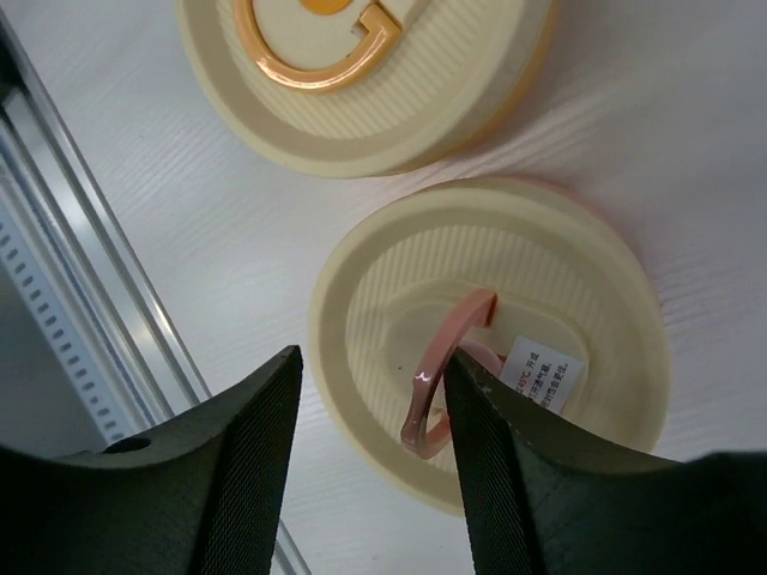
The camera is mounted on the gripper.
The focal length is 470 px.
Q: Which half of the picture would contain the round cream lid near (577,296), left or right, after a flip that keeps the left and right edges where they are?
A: Right.
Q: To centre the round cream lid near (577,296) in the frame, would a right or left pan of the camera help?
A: Right.
